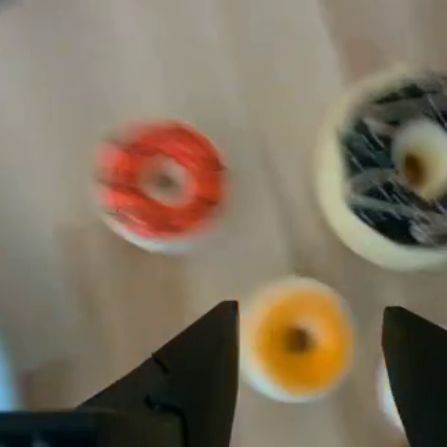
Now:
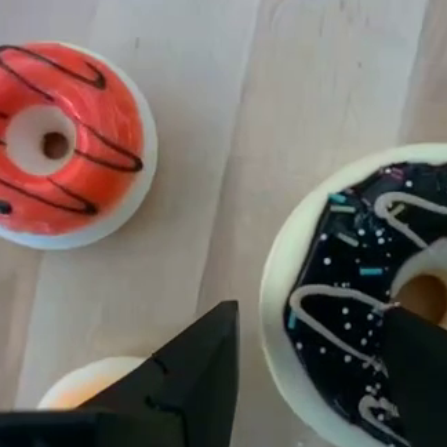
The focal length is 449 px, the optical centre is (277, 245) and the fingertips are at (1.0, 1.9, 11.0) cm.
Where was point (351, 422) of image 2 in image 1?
[412, 245]
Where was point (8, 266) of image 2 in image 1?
[165, 272]
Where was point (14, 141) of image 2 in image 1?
[144, 185]
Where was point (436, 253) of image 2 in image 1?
[404, 133]
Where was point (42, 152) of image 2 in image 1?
[161, 186]
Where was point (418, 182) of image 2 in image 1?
[374, 100]
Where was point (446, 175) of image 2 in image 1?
[385, 90]
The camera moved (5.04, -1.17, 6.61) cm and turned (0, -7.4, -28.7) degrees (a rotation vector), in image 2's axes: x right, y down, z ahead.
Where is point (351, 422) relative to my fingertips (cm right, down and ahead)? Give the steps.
In image 1: (412, 245)
Lens distortion: small
With the camera's turn undone = (412, 245) rotated by (0, 7.4, 28.7) degrees = (458, 328)
Disparity in x = 458 − 351 = 107 px
Pixels from centre = 458 − 277 = 181 px
Depth = (focal length × move right − pixels from centre × move ahead) / disparity = (449 × 5.04 − 181 × 6.61) / 107 = (2262.96 − 1196.41) / 107 = 1066.55 / 107 = 10.0 cm
Right of the camera = (x − centre x) × depth / focal length = (351 − 277) × 10.0 / 449 = 1.6 cm
Down from the camera = (y − centre y) × depth / focal length = (422 − 245) × 10.0 / 449 = 3.9 cm
From the fingertips = (right, down, depth) − fingertips = (1.6, 3.9, 10.0) − (1.0, 1.9, 11.0) = (0.6, 2.0, -1.0) cm
If I closed now, would that point be between the fingertips? maybe
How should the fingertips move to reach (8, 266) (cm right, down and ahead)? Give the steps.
In image 1: (165, 272)
Lens distortion: small
With the camera's turn undone = (165, 272) rotated by (0, 7.4, 28.7) degrees = (223, 230)
Disparity in x = 223 − 8 = 215 px
Pixels from centre = 223 − 277 = -54 px
Depth = (focal length × move right − pixels from centre × move ahead) / disparity = (449 × 5.04 − (-54) × 6.61) / 215 = (2262.96 − (-356.94)) / 215 = 2619.9 / 215 = 12.2 cm
Right of the camera = (x − centre x) × depth / focal length = (8 − 277) × 12.2 / 449 = -7.3 cm
Down from the camera = (y − centre y) × depth / focal length = (266 − 245) × 12.2 / 449 = 0.6 cm
From the fingertips = (right, down, depth) − fingertips = (-7.3, 0.6, 12.2) − (1.0, 1.9, 11.0) = (-8.3, -1.3, 1.2) cm
If I closed now, would that point be between the fingertips? no
